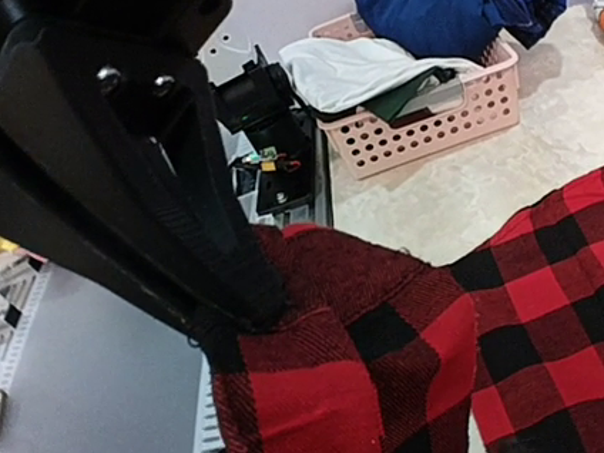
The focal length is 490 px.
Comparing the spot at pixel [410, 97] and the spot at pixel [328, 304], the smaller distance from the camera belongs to the spot at pixel [328, 304].
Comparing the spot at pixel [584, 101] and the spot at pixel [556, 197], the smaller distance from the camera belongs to the spot at pixel [556, 197].
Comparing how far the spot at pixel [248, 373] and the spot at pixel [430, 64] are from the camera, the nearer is the spot at pixel [248, 373].
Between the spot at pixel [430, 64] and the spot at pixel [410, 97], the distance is 4 cm.
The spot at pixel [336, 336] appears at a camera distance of 10 cm.
